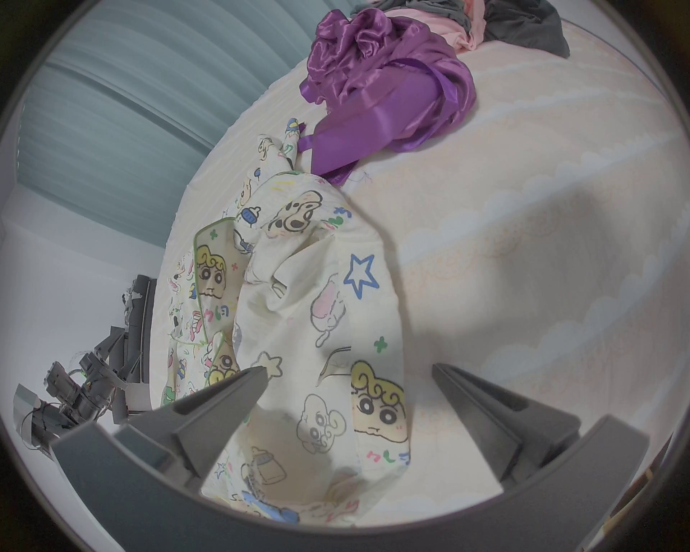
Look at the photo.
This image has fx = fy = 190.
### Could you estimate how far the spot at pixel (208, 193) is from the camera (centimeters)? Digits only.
44.0

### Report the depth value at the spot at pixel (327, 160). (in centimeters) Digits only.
13.7

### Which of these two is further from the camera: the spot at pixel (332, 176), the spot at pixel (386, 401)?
spot at pixel (332, 176)

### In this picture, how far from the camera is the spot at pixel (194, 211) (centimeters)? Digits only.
49.8

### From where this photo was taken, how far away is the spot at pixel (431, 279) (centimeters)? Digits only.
9.5

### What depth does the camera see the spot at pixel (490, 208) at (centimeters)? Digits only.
8.4

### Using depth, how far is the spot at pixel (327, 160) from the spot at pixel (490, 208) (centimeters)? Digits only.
12.3

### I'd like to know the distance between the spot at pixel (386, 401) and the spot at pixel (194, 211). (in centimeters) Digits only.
72.4

